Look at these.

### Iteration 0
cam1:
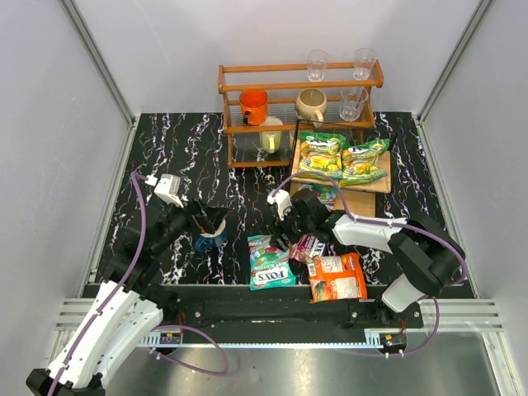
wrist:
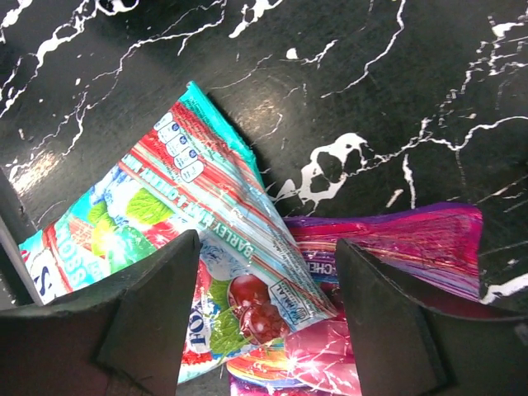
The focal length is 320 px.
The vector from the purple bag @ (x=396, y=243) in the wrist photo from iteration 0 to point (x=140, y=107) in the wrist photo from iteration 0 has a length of 15.7 cm.
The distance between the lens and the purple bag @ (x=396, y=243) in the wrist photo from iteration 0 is 14.1 cm.

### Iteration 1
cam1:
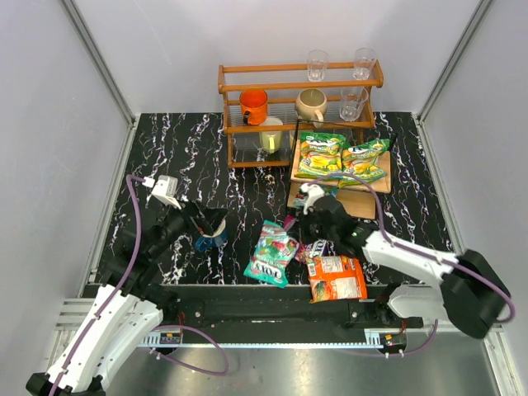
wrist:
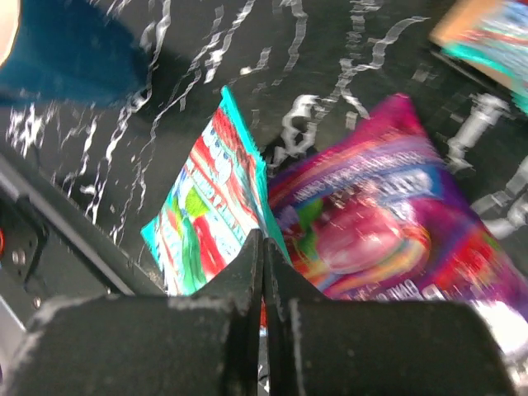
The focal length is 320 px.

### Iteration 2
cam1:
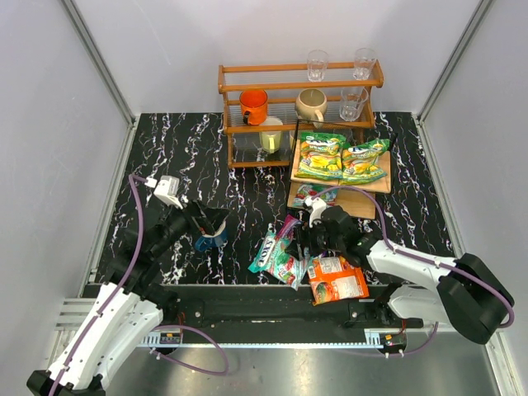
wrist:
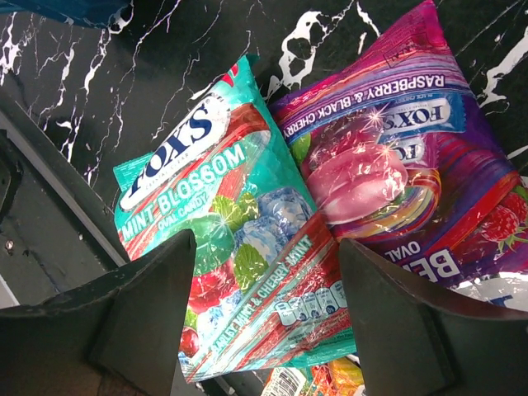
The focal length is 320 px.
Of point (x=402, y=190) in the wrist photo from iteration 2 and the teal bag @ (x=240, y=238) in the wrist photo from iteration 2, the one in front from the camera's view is point (x=402, y=190) in the wrist photo from iteration 2.
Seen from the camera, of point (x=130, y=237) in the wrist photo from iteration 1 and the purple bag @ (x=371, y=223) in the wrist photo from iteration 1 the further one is point (x=130, y=237) in the wrist photo from iteration 1.
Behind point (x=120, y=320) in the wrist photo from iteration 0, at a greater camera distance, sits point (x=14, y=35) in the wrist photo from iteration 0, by 13.2 cm.
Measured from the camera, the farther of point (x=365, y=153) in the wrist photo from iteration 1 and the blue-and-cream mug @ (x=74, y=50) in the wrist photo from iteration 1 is the blue-and-cream mug @ (x=74, y=50) in the wrist photo from iteration 1.
